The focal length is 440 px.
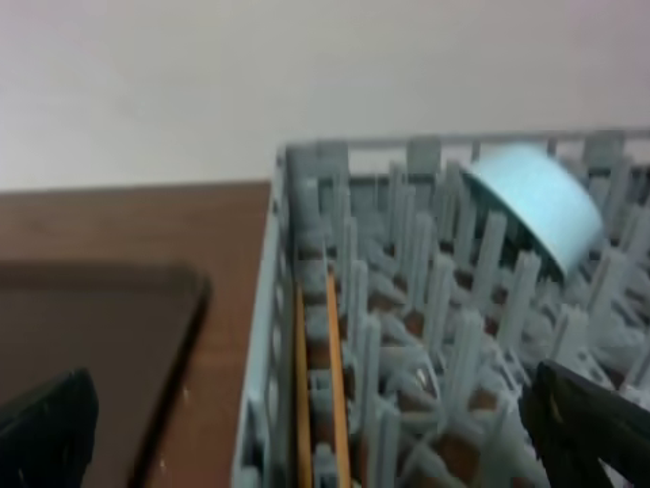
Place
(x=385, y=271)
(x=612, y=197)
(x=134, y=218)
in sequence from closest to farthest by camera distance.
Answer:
(x=385, y=271) < (x=612, y=197) < (x=134, y=218)

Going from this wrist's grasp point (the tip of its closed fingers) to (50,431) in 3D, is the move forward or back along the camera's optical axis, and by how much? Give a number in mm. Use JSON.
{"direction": "back", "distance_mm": 19}

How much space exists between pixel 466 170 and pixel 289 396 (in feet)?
0.697

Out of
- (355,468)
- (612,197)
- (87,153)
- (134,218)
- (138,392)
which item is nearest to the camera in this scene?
(355,468)

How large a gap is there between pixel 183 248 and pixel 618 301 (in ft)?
1.320

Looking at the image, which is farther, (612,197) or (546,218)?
(612,197)

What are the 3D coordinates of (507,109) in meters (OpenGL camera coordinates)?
(0.234, 0.174, -0.576)

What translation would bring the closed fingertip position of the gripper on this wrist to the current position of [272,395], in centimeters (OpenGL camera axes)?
(-1.9, -3.5, -10.6)

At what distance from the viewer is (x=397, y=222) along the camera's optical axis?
442 mm

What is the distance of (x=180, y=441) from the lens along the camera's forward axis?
272 millimetres

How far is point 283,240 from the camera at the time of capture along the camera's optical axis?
322 millimetres

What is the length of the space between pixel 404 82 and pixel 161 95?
30.7cm

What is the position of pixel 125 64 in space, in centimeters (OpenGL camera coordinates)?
(-24.7, 22.1, -52.6)

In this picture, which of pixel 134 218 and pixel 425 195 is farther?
pixel 134 218

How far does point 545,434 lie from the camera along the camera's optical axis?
0.092m

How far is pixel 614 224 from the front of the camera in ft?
1.471

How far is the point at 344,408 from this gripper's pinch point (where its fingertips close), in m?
0.187

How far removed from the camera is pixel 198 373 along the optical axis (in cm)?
32.0

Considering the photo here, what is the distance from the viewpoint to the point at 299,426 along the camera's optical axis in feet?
0.847

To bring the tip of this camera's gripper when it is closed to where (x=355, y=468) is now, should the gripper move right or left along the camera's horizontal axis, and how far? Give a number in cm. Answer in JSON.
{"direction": "right", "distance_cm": 2.2}

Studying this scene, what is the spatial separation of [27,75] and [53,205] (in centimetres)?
16.5

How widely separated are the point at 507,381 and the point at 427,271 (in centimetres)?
9.2

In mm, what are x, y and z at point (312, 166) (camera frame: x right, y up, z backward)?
(-14, 81, -456)

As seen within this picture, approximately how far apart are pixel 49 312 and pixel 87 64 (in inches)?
12.72

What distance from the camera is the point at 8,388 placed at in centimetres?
30.4

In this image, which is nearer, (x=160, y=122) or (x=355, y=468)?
(x=355, y=468)

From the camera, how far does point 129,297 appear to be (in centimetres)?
39.3
